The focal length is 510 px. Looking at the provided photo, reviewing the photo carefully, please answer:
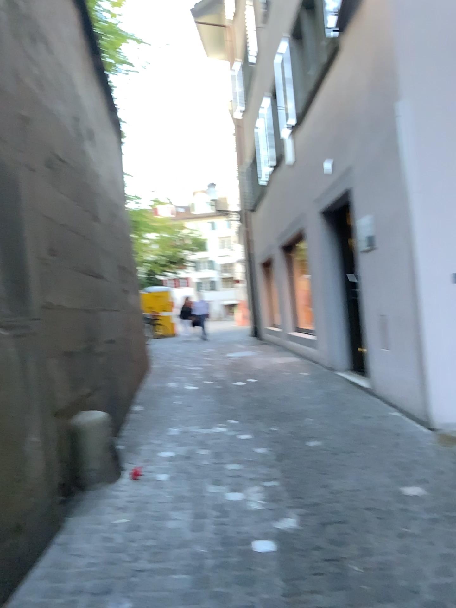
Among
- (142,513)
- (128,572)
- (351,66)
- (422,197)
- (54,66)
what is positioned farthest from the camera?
(351,66)

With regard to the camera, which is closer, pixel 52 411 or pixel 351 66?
pixel 52 411

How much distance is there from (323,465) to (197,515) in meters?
0.98

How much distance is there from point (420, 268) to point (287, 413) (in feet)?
5.78

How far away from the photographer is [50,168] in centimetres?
315

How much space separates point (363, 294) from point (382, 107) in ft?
4.94

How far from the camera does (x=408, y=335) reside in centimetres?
408

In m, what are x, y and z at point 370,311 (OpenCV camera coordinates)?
(1.16, 0.11, 4.09)

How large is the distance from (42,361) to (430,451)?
2.62 m

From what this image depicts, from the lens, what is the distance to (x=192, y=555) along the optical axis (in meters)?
2.35

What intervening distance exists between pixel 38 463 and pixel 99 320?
162 centimetres

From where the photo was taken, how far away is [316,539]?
240 cm

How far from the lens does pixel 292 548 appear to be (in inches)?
91.8

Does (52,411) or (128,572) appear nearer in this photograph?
(128,572)

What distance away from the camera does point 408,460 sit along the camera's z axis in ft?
10.9

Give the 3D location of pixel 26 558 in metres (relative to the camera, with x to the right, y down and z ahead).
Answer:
(-0.91, 1.18, 2.29)

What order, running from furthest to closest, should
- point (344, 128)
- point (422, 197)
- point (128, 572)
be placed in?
1. point (344, 128)
2. point (422, 197)
3. point (128, 572)

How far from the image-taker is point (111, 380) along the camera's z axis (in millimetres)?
4023

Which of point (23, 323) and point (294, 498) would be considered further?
point (294, 498)

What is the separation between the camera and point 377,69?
398 centimetres

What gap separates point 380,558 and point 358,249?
2.53 metres

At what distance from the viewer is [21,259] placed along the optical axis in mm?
2348

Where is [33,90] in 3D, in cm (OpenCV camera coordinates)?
(-117, -125, 307)
